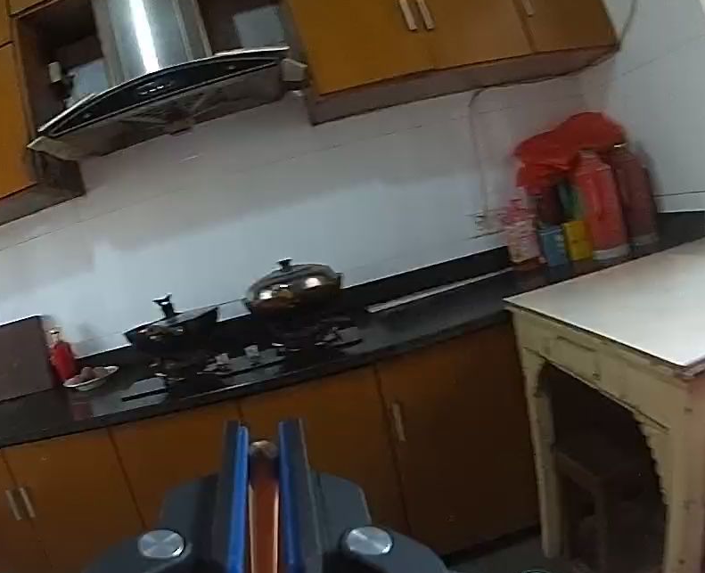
Is pixel (x=2, y=408) further away from the camera than pixel (x=29, y=423)? Reply YES or NO. -> YES
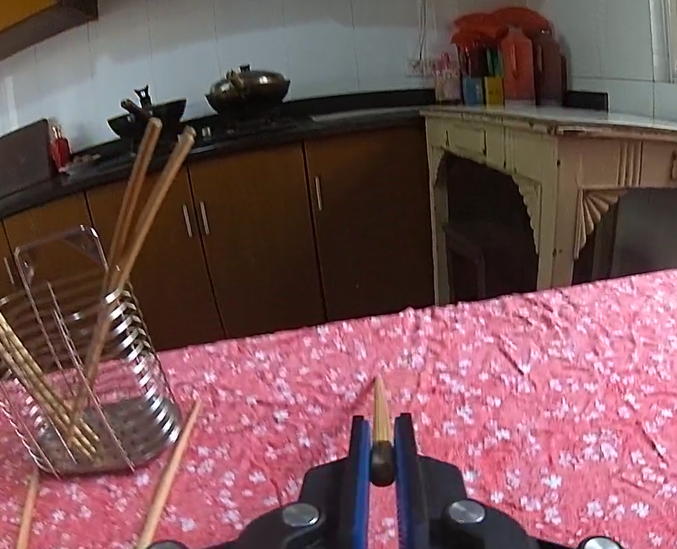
Is pixel (x=555, y=7) further away from the camera than pixel (x=204, y=399)? Reply YES or NO. -> YES
